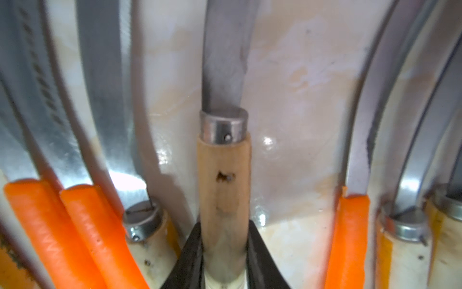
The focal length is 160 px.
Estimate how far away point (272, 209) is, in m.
0.093
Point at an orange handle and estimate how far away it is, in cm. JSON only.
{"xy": [345, 267], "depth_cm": 10.1}
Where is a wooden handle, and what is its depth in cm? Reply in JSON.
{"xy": [223, 161], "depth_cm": 5.8}
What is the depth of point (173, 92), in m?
0.065
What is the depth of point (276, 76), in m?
0.065
